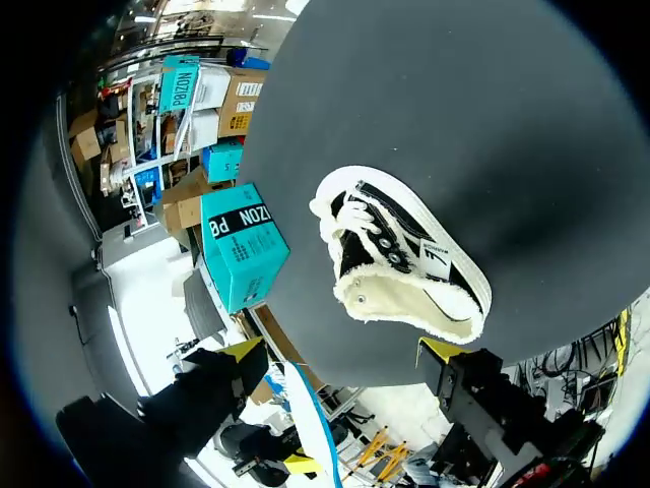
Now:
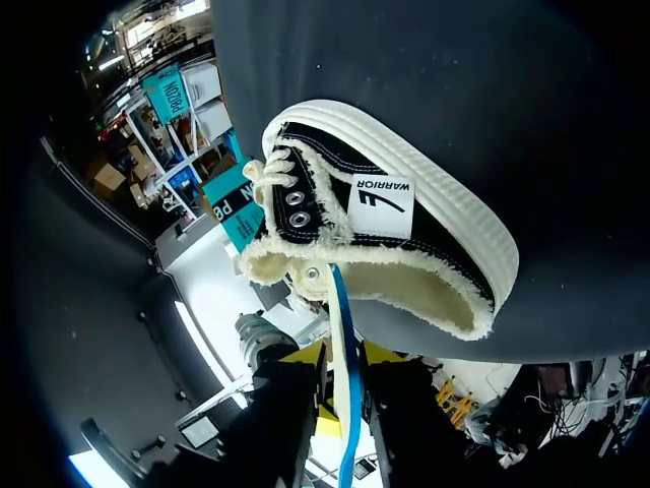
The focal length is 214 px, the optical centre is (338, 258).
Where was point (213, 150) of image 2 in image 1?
[185, 161]
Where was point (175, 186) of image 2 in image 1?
[138, 183]
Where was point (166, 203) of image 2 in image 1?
[124, 198]
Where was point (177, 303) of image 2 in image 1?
[110, 308]
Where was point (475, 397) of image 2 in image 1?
[410, 445]
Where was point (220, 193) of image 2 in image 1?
[219, 209]
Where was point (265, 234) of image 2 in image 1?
[374, 261]
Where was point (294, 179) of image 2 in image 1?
[378, 229]
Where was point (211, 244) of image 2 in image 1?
[156, 257]
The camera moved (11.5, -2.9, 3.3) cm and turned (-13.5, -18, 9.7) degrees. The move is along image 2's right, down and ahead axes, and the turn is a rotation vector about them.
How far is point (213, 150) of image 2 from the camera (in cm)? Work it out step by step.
Same point in image 1: (185, 161)
Lens distortion: too large to triangulate
Depth by eye ≈ 207.1 cm
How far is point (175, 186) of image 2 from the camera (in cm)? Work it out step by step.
Same point in image 1: (138, 183)
Lens distortion: too large to triangulate
Depth by eye ≈ 196.5 cm
